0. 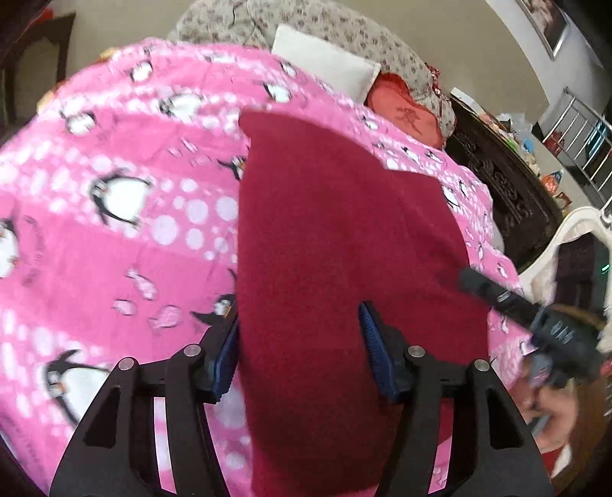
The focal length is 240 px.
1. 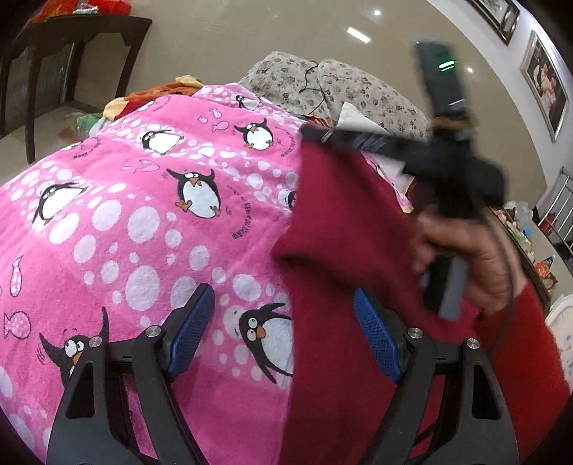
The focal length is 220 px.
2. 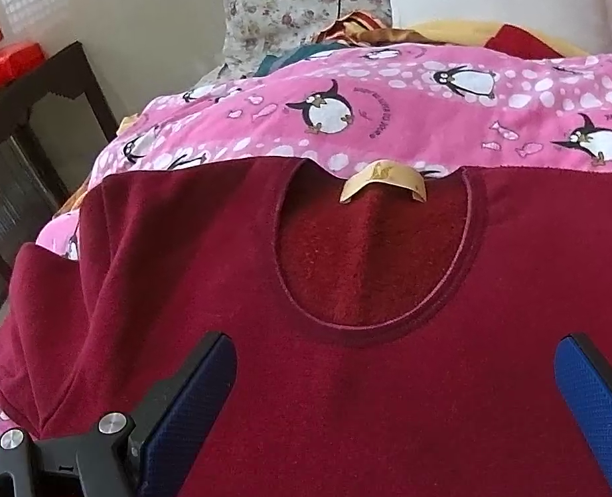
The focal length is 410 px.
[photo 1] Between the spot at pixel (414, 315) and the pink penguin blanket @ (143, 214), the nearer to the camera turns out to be the pink penguin blanket @ (143, 214).
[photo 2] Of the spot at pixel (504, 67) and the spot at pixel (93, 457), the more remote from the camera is the spot at pixel (504, 67).
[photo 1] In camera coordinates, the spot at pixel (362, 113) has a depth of 30.1 inches.
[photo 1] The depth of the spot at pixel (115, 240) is 3.7 inches.
